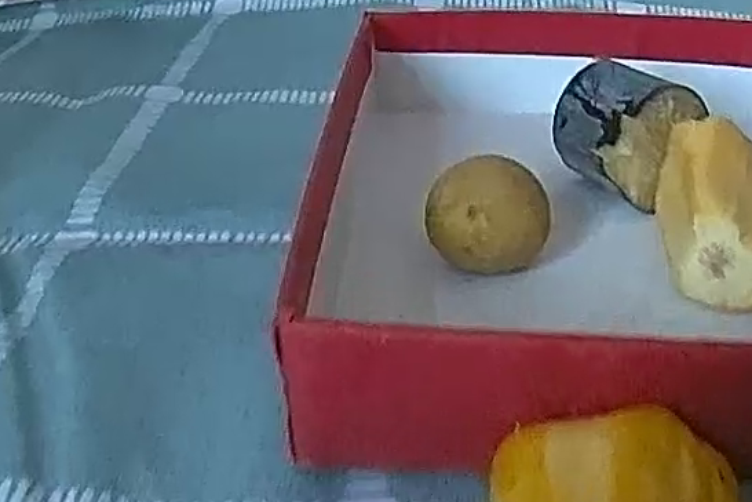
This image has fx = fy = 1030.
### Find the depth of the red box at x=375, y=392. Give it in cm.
About 18.1 centimetres.

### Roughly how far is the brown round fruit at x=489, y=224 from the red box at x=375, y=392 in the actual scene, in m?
About 0.068 metres.

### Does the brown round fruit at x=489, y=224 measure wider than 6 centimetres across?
No.

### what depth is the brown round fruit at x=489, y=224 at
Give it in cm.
About 23.3 centimetres.

